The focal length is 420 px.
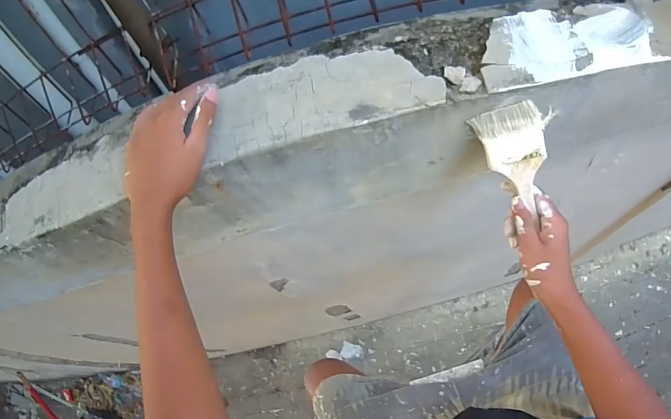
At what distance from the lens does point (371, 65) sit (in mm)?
410

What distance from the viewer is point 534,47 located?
38.9cm

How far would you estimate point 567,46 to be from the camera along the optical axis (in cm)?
37.7

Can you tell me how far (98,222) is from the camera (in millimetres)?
460

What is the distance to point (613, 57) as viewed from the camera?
0.360 meters

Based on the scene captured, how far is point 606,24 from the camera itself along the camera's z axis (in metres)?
0.368

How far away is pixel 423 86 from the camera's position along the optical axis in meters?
0.398

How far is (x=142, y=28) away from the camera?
0.665 meters
